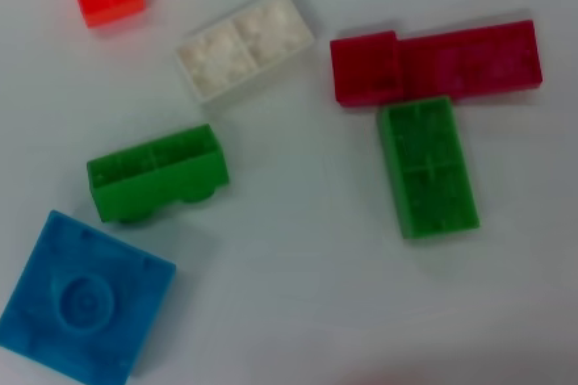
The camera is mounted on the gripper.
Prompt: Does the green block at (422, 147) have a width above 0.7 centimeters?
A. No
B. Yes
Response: B

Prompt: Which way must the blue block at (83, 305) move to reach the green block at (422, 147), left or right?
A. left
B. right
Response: B

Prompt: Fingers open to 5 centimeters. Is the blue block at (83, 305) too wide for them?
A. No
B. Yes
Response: A

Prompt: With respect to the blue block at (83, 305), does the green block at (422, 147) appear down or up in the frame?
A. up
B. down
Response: A

